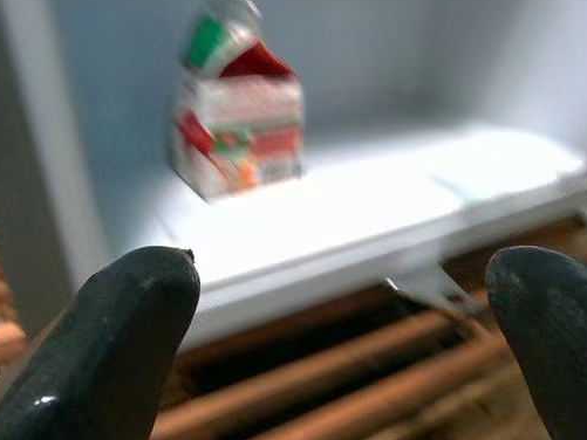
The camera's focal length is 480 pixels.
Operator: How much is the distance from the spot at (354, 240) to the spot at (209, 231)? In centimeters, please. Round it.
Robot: I get 8 cm.
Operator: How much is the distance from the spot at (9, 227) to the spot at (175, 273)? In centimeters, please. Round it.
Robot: I get 13 cm.
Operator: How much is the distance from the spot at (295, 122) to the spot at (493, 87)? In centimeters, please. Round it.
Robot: I get 20 cm.
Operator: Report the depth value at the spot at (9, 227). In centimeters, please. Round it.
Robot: Approximately 18 cm.
